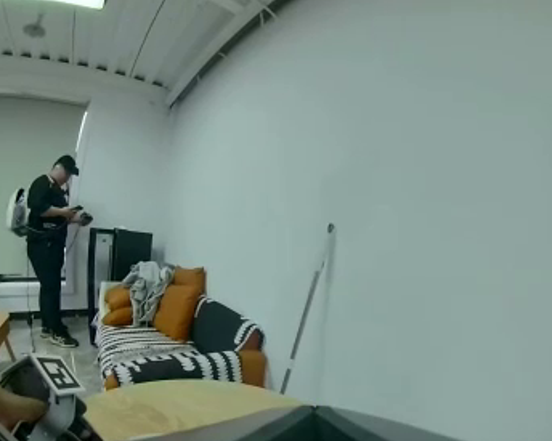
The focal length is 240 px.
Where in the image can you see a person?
(55, 247)

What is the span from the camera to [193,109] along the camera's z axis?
2.548 m

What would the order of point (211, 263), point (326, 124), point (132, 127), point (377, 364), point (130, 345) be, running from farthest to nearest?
point (132, 127) → point (211, 263) → point (130, 345) → point (326, 124) → point (377, 364)

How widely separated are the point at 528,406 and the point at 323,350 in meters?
0.657

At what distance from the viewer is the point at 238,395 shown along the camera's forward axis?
43.5 centimetres

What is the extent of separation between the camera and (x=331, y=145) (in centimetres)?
93.4

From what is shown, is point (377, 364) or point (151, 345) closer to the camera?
point (377, 364)

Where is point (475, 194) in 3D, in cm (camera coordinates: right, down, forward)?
(49.1, -9.5, 50.3)

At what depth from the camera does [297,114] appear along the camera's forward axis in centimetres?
114.0

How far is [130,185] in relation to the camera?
110.24 inches

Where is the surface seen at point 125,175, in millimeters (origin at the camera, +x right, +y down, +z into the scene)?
(-1732, -583, 2782)

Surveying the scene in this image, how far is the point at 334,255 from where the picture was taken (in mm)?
814

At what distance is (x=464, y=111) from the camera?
1.855ft

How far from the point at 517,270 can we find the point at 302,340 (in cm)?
75.3

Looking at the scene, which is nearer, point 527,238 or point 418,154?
point 527,238

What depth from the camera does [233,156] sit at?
1561 mm

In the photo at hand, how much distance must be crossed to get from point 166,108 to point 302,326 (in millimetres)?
3271

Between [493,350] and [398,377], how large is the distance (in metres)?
0.279
